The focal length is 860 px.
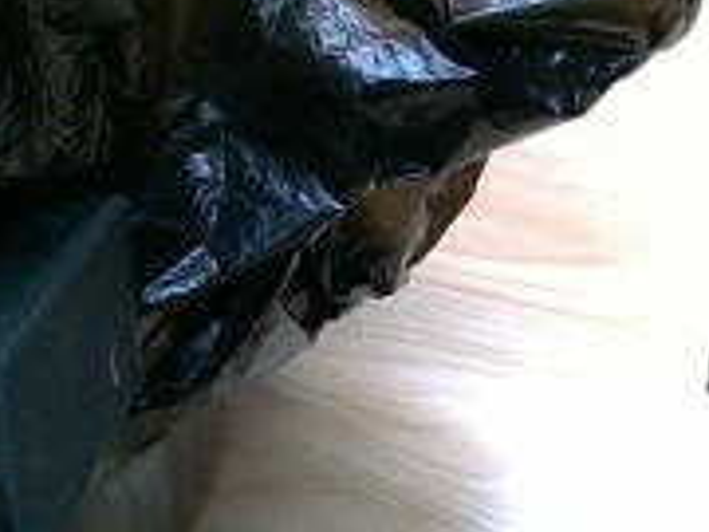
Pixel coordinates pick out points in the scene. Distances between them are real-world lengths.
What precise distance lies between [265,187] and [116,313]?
0.020 m

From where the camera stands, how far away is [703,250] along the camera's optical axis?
25.7 centimetres

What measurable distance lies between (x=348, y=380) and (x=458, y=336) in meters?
0.033

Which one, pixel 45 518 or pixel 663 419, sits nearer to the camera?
pixel 45 518

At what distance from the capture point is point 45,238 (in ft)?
0.263

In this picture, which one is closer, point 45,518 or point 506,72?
point 45,518

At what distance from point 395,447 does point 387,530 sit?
2.1 cm

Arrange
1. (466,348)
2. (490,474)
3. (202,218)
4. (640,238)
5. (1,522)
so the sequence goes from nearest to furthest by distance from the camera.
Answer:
(1,522), (202,218), (490,474), (466,348), (640,238)

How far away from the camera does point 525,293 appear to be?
0.245 metres

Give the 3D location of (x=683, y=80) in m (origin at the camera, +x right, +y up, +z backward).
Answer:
(0.122, 0.069, -0.312)

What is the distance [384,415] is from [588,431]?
51 mm

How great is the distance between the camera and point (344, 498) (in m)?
0.204

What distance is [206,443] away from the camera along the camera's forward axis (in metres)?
0.209

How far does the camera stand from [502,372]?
22.7cm

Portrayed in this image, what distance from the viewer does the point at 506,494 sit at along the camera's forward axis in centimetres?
20.6

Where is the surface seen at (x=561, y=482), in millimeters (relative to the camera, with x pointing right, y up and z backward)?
(49, -51, -208)

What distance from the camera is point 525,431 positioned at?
216 millimetres

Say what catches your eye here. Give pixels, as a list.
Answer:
- bag [305,13]
